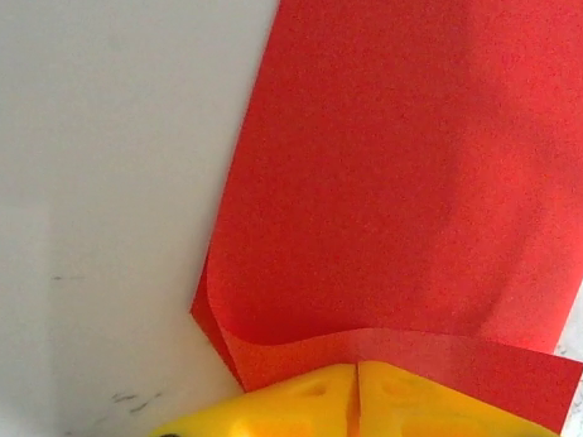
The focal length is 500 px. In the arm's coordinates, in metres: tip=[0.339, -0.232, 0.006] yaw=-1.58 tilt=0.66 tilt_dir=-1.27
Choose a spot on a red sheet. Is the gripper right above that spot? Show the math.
Red sheet: at (457, 82)
Where the gripper would land: (352, 386)
Gap right in the image ≈ 0.018 m
Gap up in the image ≈ 0.056 m
Image right, in the arm's axes = (cos(yaw), sin(yaw)) = (cos(-1.58), sin(-1.58)) = (-0.009, -1.000)
Image up, in the arm's axes = (-sin(yaw), cos(yaw)) = (1.000, -0.009)
Move = gap right × image right + gap up × image up = 0.018 × (-0.009, -1.000) + 0.056 × (1.000, -0.009) = (0.056, -0.019) m
Target = tip + move = (0.339, -0.232) + (0.056, -0.019) = (0.395, -0.251) m
Length of the move = √(0.056² + (-0.019)²) = 0.059 m
Lined up (within 0.02 m)? 0.059 ≥ 0.02, so no
